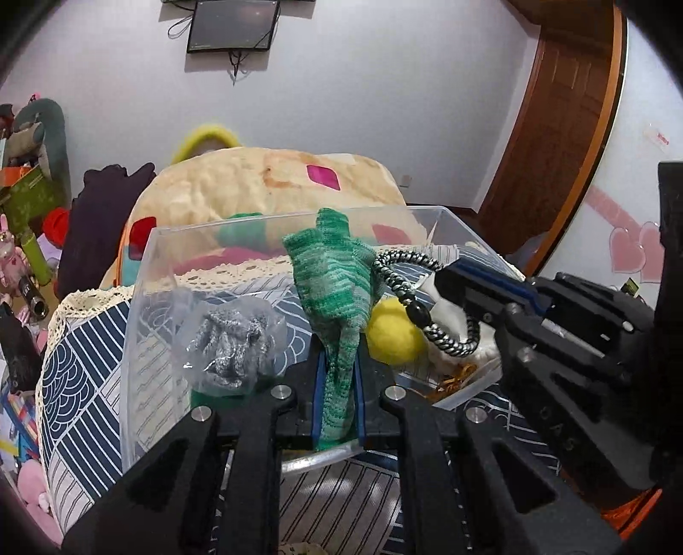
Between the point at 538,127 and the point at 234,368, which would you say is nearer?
the point at 234,368

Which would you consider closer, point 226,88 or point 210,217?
point 210,217

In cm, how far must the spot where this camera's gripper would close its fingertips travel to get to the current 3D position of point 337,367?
3.4

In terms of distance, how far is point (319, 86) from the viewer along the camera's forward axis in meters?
1.102

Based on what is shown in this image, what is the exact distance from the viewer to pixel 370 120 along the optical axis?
52.71 inches

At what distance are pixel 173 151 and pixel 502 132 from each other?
238.0 cm

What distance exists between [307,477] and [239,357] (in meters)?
0.085

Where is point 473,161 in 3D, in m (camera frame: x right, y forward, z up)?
(1.071, 1.805, 0.939)

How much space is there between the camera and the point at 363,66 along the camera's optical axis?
1080 millimetres

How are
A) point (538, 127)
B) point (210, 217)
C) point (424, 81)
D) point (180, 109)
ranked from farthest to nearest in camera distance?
point (538, 127) → point (424, 81) → point (180, 109) → point (210, 217)

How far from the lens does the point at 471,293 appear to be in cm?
11.3

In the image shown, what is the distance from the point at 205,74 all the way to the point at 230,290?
1282mm

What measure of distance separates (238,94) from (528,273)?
5.771 feet

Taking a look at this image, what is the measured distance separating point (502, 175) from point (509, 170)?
0.278 ft

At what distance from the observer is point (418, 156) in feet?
5.334

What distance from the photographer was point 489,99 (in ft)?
4.627

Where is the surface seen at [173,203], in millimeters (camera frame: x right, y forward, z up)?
(-342, 438, 147)

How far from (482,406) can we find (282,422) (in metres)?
0.167

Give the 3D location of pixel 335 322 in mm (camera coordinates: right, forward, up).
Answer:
(-2, 96, -17)

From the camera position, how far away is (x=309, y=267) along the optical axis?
98 mm

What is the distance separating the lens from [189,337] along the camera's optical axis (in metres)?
0.112

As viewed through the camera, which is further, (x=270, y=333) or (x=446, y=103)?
(x=446, y=103)

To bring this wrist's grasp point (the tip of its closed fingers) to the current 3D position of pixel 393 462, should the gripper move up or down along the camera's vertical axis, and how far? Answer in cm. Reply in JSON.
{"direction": "down", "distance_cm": 8.1}

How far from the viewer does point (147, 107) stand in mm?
811

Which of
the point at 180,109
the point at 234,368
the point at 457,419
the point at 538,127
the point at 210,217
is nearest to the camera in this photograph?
the point at 457,419

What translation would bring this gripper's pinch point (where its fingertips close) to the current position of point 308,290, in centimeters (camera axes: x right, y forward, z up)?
(-1.2, -3.4, 3.0)

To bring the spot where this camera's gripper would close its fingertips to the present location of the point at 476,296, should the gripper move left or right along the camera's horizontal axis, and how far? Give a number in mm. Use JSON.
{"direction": "right", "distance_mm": 63}
